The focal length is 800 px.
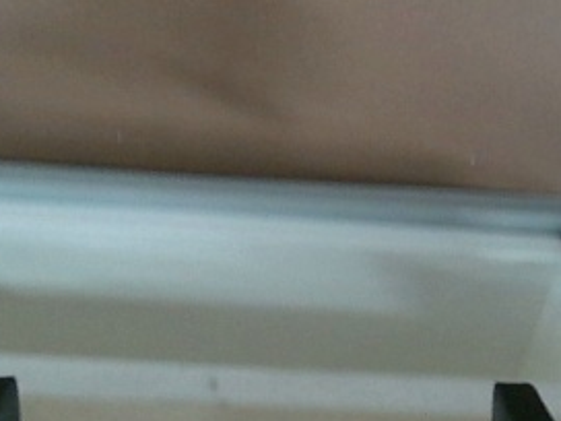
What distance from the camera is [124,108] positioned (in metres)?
0.276

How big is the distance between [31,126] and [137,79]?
0.044 m

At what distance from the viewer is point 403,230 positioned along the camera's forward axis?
282mm

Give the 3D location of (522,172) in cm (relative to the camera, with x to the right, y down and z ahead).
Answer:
(8.7, -1.4, 28.5)

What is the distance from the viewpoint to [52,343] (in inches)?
12.21

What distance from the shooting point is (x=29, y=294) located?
29.4 centimetres

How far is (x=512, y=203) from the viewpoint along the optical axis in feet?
0.937

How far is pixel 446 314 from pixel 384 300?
0.024 metres

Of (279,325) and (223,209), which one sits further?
(279,325)

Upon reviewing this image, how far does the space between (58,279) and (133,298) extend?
2.7cm

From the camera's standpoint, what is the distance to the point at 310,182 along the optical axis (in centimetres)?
28.9

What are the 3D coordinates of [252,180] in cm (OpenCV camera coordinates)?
(-1.0, -1.1, 28.8)

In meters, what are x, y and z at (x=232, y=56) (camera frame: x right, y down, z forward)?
(-0.016, -0.051, 0.261)

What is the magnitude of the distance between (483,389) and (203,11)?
5.59 inches

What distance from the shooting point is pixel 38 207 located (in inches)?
10.91

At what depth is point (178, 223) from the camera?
0.277m

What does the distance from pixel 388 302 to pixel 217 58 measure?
108 mm

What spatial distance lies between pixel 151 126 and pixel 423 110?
0.311 feet

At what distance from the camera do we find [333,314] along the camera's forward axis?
11.86 inches
